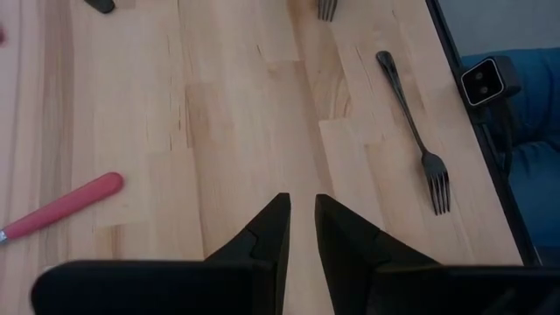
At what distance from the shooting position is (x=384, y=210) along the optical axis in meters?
0.305

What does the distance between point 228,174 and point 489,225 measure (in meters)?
0.298

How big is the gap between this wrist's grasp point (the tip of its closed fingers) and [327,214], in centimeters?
2.4

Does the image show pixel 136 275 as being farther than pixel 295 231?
No

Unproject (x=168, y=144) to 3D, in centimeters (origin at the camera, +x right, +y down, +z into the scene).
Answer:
(-11.5, -1.6, 28.8)

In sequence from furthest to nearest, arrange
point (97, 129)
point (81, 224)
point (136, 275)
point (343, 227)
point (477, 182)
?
point (477, 182) > point (97, 129) > point (81, 224) > point (343, 227) > point (136, 275)

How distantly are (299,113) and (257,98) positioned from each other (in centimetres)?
5.0

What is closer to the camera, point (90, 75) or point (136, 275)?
point (136, 275)

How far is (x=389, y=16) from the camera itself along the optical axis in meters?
0.380

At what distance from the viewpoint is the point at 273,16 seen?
1.150 ft

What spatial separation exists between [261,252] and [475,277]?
0.040m

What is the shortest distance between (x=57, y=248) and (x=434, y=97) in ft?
1.427

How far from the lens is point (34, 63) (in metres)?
0.289

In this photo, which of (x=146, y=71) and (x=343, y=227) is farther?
(x=146, y=71)

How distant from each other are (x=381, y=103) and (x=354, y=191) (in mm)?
115

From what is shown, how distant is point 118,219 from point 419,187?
31.4 centimetres

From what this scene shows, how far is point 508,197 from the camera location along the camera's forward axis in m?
0.332

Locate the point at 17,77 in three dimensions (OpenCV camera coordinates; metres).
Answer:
(-0.266, -0.083, 0.283)

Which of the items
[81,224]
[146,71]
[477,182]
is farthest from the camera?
[477,182]

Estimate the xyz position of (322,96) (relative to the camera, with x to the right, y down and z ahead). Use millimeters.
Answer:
(47, -74, 330)

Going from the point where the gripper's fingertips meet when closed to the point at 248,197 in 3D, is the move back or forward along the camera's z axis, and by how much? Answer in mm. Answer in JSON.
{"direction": "forward", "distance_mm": 177}

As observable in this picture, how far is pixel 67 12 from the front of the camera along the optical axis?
12.20 inches

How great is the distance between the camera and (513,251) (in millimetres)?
315

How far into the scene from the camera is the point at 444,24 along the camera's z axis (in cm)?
38.9

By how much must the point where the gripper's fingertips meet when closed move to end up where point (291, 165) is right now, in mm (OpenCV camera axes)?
(0, -13, 192)

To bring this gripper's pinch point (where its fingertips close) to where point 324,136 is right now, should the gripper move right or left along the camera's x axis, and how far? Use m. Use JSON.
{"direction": "right", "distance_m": 0.037}

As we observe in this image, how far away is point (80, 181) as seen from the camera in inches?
10.46
